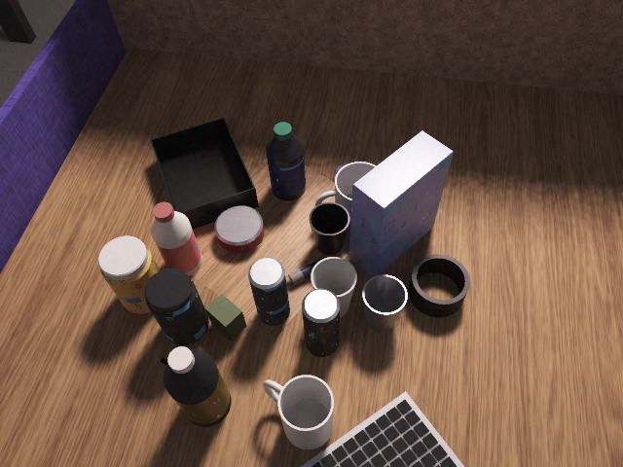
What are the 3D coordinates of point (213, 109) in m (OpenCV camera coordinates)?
(-0.208, -0.264, 1.172)

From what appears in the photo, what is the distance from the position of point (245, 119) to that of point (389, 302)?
1.691 feet

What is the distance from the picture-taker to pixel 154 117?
116.4 centimetres

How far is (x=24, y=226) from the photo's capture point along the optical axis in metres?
1.022

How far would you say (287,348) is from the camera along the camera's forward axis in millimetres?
866

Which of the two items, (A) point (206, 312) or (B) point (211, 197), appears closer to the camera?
(A) point (206, 312)

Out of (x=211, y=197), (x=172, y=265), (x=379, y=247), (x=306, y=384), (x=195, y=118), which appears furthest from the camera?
(x=195, y=118)

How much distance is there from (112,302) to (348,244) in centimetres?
41.2

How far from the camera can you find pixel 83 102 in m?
1.158

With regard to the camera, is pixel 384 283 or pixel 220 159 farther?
pixel 220 159

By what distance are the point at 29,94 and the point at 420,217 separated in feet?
2.376

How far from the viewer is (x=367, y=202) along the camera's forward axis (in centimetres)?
79.1

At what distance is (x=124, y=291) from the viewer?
2.742 feet

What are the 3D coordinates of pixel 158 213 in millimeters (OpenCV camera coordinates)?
(-231, -30, 830)

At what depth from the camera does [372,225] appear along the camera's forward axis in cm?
82.0

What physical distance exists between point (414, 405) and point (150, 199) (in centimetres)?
60.2

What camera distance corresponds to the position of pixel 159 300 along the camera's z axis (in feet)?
2.543
